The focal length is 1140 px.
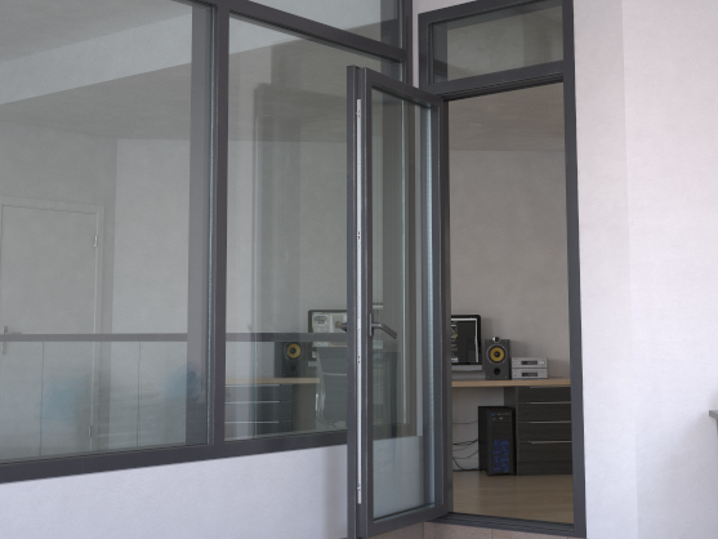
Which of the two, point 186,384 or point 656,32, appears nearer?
point 186,384

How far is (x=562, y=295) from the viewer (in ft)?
32.0

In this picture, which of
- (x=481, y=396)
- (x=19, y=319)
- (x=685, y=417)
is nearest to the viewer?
(x=19, y=319)

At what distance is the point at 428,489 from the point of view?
5.39 meters

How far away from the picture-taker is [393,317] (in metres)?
5.18

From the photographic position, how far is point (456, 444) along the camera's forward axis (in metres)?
9.61

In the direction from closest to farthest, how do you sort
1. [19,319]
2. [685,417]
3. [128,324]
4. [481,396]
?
[19,319] → [128,324] → [685,417] → [481,396]

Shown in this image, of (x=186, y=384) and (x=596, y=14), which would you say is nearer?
(x=186, y=384)

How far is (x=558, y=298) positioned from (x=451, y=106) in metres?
2.50

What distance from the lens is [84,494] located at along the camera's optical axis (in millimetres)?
4135

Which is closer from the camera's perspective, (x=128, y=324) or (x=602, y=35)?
(x=128, y=324)

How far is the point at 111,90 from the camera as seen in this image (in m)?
4.36

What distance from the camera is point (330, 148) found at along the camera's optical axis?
527 centimetres

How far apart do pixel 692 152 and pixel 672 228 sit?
13.9 inches

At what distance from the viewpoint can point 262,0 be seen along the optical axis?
4976 millimetres

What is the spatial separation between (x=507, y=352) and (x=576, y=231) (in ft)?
14.6

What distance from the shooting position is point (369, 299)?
16.1 feet

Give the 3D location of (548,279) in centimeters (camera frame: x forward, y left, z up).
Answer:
(975, -163, -8)

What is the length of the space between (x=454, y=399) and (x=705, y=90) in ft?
16.8

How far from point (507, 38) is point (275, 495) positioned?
92.7 inches

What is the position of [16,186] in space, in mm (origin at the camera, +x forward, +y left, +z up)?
(4051, 1183, 291)

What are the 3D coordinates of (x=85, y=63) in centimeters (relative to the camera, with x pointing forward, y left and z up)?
(428, 101, 76)

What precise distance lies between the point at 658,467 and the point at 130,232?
2.38 m
